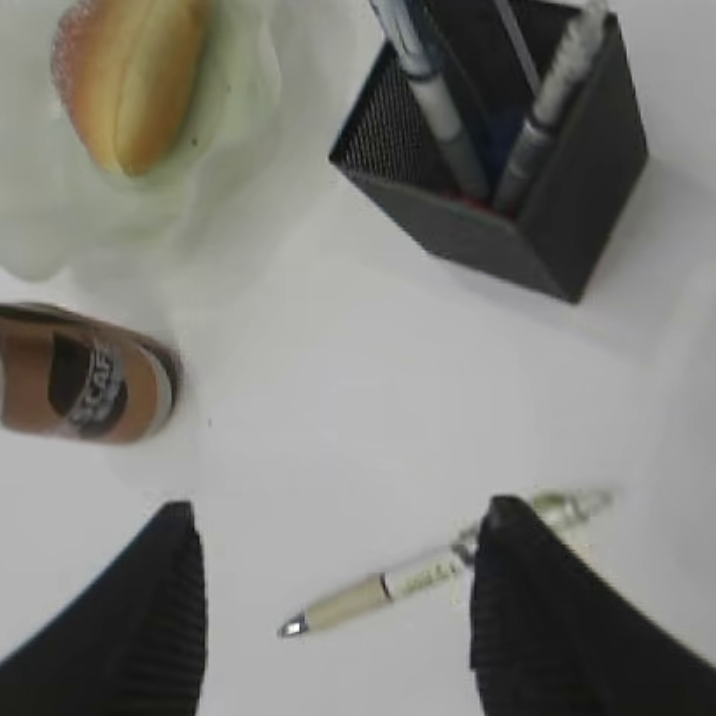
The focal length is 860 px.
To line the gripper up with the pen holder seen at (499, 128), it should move 3 inches to the right and 0 inches up.
